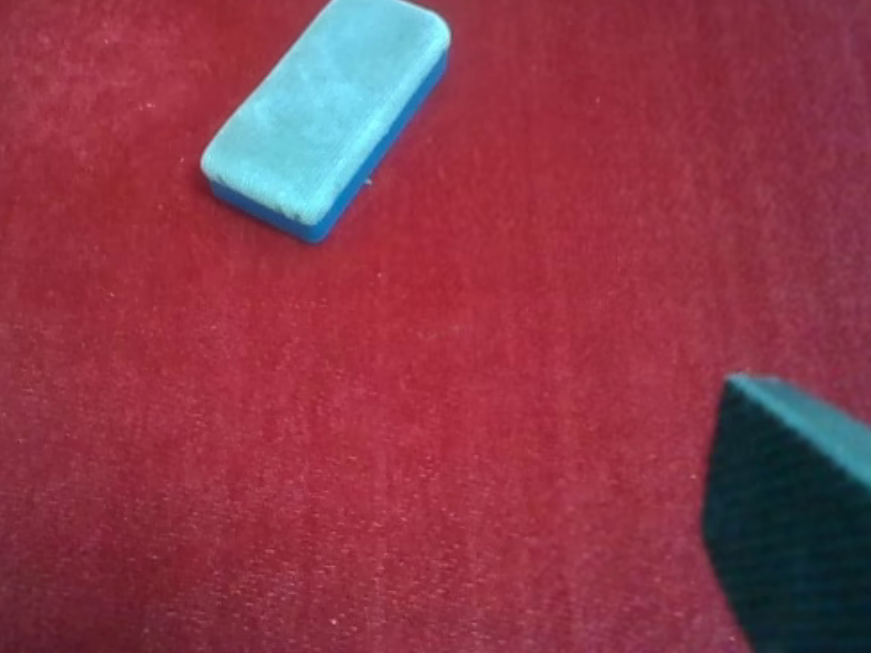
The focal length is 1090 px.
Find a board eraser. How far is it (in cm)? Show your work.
Pixel: (293, 154)
Edges: (275, 68), (388, 149)
Size in pixels = √((388 − 275)² + (149 − 68)²) = 139 px
Actual size ≈ 5.7 cm
Distance from the camera = focal length × actual size / size in pixels = 1090 × 5.7 / 139 = 44.7 cm
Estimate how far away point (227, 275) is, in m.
0.43
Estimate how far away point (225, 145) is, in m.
0.43
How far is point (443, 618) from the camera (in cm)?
35.0
